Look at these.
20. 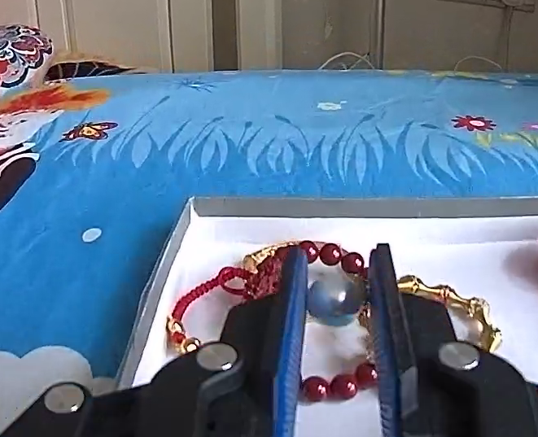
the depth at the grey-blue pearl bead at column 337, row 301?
126 mm.
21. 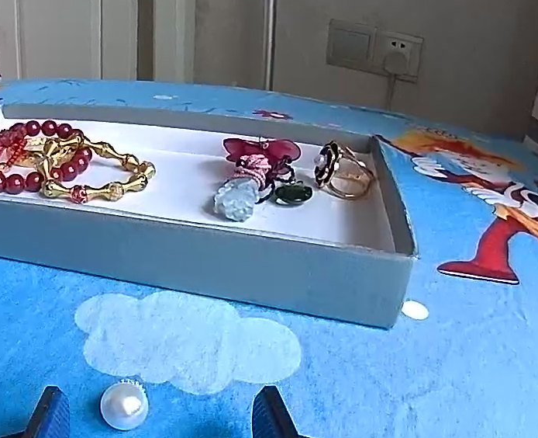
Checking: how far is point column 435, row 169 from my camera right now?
390 mm.
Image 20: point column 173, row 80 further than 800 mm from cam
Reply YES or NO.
NO.
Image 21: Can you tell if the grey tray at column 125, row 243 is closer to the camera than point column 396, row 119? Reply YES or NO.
YES.
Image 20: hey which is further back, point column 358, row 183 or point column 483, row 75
Point column 483, row 75.
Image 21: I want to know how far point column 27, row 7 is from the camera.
922 mm.
